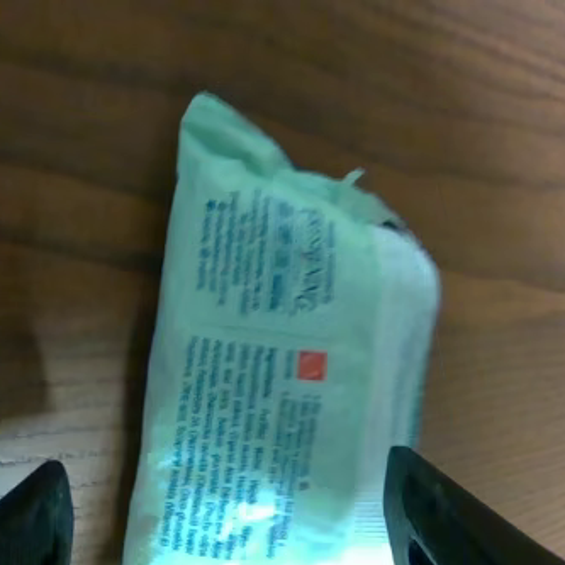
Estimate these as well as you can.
- What distance separates the teal packet at (x=299, y=294) from the camera, in millimetres?
- 104 mm
- Please tell me if, in the camera image, the end effector must shift up or down to be aimed at the teal packet at (x=299, y=294).
- up
- Should the jaws be shifted right to match up with the teal packet at (x=299, y=294)? Write 1 for yes and 0 for no.
- 1
